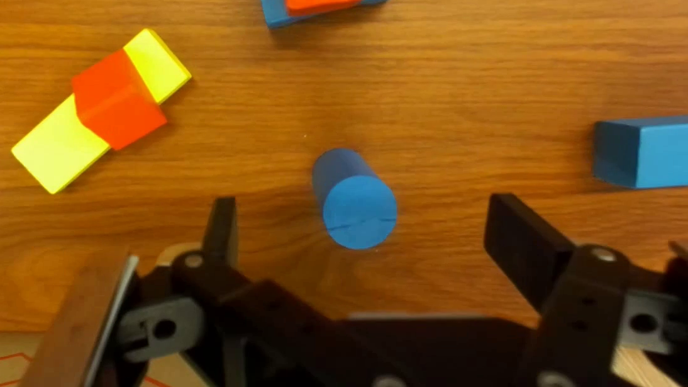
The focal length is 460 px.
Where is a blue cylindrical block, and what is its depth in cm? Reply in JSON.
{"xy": [356, 200], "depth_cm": 18.3}
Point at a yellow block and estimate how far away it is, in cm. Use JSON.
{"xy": [163, 73], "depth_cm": 22.1}
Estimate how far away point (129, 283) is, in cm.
10.4
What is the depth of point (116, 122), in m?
0.212
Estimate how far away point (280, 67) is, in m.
0.234
